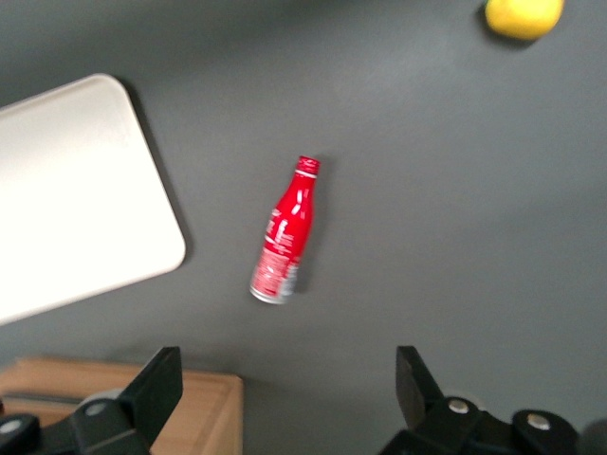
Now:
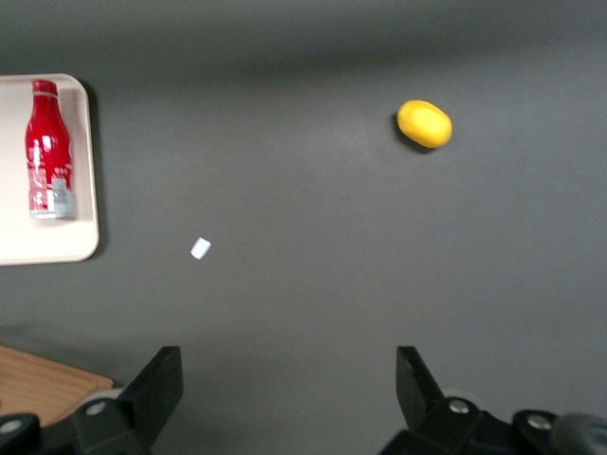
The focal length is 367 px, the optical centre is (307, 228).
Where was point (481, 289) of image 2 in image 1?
out of view
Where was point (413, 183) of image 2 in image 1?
[517, 88]
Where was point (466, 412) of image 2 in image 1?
on the gripper
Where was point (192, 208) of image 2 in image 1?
[270, 184]
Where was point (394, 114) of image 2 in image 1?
[480, 8]
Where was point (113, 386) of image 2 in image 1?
[241, 382]
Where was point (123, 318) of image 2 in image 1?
[232, 315]
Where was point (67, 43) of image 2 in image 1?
[87, 37]
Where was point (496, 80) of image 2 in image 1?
out of view
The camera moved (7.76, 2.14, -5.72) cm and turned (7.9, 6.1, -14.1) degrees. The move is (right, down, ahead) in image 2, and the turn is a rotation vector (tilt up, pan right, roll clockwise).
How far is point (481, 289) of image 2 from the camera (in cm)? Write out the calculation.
In image 1: out of view, so can't triangulate
Depth by eye ≈ 55.2 cm
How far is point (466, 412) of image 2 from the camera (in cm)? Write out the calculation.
In image 1: it moves with the camera, so can't triangulate
Depth by eye ≈ 9.1 cm
